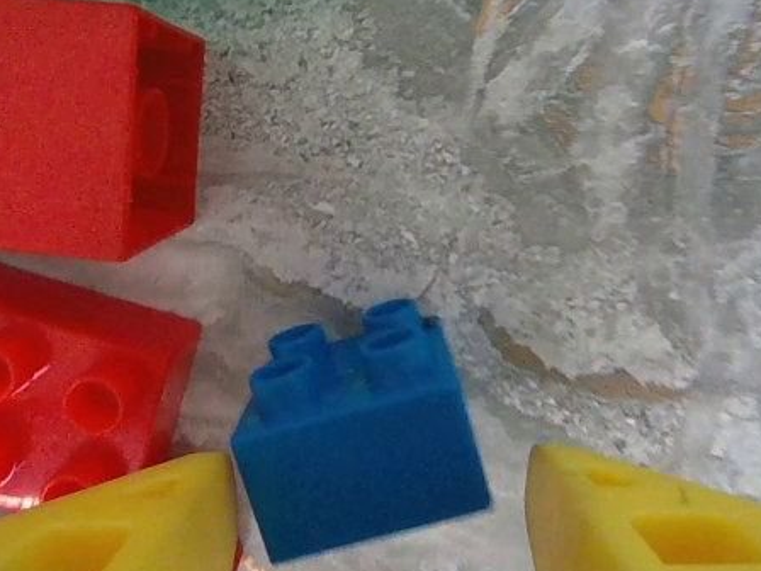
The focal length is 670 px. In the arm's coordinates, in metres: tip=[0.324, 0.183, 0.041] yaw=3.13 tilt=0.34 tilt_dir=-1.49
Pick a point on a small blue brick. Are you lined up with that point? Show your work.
Small blue brick: pixel (360, 435)
Where the gripper would land: (383, 481)
Error right in the image ≈ -0.003 m
Error up in the image ≈ 0.009 m
Image right, in the arm's axes = (cos(yaw), sin(yaw)) = (cos(3.13), sin(3.13)) = (-1.000, 0.012)
Image up, in the arm's axes = (-sin(yaw), cos(yaw)) = (-0.012, -1.000)
Move = error right * image right + error up * image up = -0.003 * (-1.000, 0.012) + 0.009 * (-0.012, -1.000) = (0.003, -0.009) m
Target = tip + move = (0.324, 0.183) + (0.003, -0.009) = (0.327, 0.174) m
Length of the move = sqrt(0.003^2 + (-0.009)^2) = 0.009 m
Lined up (within 0.02 m)? 0.009 < 0.02, so yes
